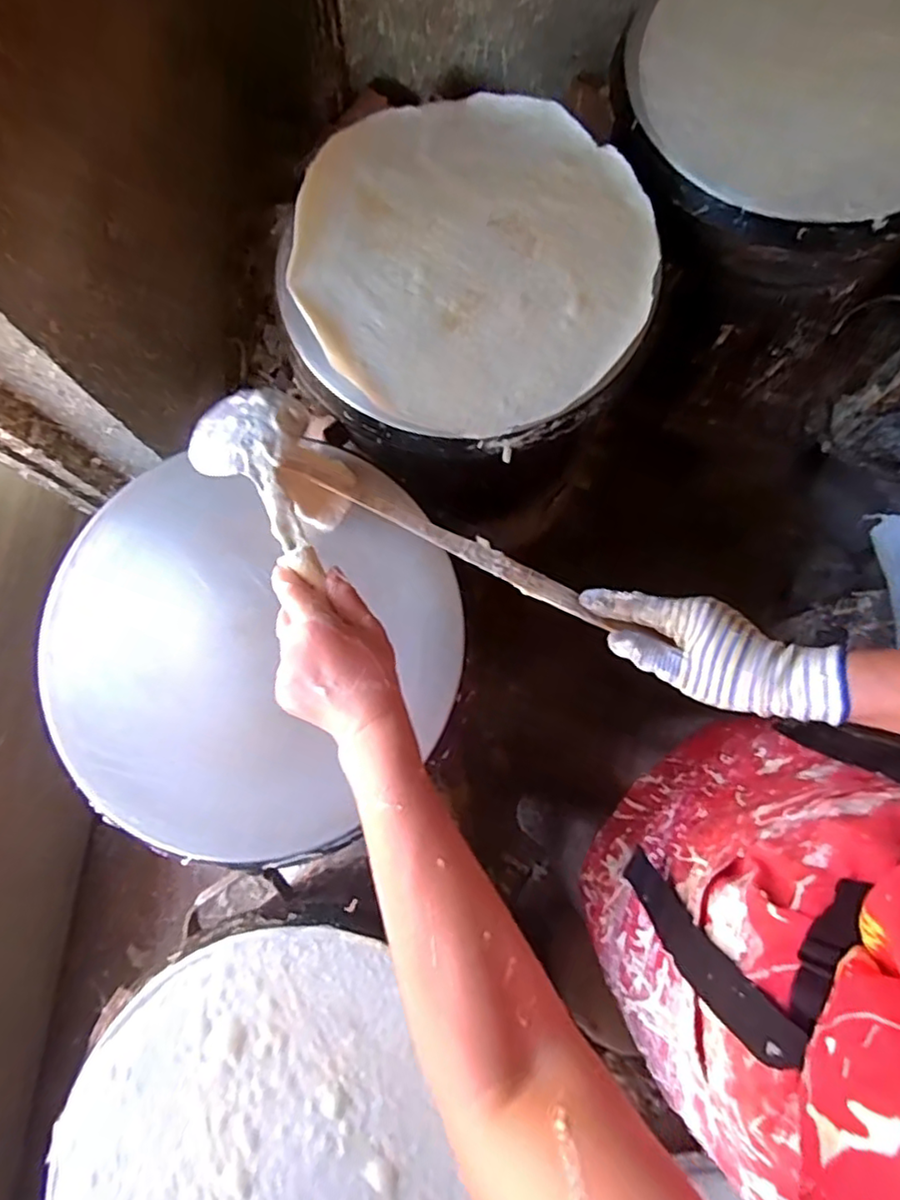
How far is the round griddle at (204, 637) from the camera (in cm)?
57.0
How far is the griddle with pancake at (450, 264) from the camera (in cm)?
62.8
